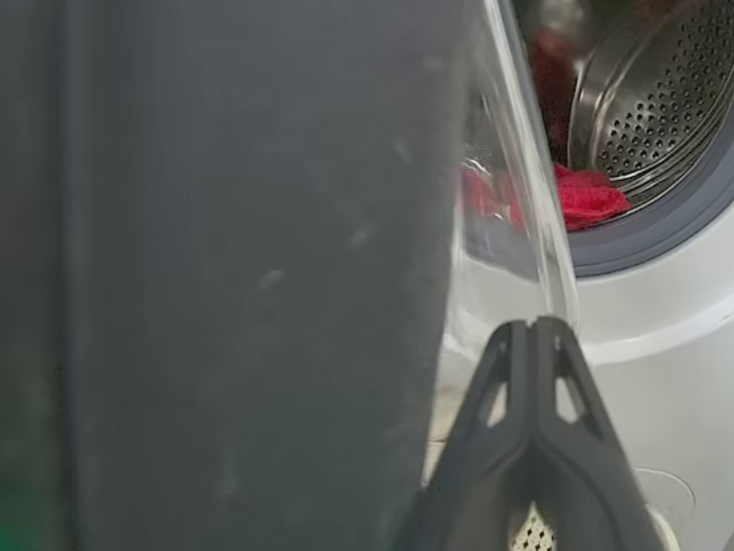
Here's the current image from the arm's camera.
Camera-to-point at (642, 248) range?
46.4 cm

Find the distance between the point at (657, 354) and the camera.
49.2 cm

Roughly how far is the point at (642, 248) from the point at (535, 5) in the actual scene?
36.3 cm

